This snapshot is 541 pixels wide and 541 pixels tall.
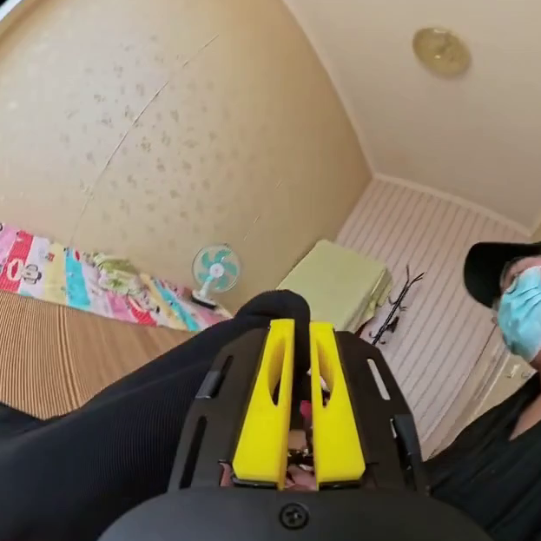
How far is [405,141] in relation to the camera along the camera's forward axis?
2.73m

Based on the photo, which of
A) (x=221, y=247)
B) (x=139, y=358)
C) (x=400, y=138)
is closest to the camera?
(x=139, y=358)

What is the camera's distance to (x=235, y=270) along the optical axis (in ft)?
6.75

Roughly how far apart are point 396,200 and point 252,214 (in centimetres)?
228.8

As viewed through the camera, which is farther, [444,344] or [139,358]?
[444,344]

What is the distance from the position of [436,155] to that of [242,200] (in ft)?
8.12

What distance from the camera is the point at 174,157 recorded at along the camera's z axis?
5.819 feet

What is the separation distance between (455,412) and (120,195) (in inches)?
148.60

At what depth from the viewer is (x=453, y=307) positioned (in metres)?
2.41

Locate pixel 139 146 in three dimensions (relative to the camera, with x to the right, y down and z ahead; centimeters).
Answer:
(-94.4, -91.8, 156.5)

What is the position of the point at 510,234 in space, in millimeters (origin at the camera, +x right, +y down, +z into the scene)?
(3196, -715, 2358)

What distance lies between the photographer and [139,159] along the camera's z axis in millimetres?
1601

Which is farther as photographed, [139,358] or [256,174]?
[256,174]

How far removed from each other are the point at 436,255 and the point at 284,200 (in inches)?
81.07

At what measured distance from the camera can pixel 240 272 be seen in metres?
2.07

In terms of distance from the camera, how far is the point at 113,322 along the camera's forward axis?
971 mm

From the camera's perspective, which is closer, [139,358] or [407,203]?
[139,358]

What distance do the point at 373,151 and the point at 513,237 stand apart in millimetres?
2320

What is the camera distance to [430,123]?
2244 mm

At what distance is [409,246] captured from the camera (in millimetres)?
2990

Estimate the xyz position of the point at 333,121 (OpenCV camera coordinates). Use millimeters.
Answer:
(687, -1865, 2724)

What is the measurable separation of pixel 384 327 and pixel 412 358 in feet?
1.65

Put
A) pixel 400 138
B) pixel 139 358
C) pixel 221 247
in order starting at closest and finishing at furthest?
pixel 139 358, pixel 221 247, pixel 400 138
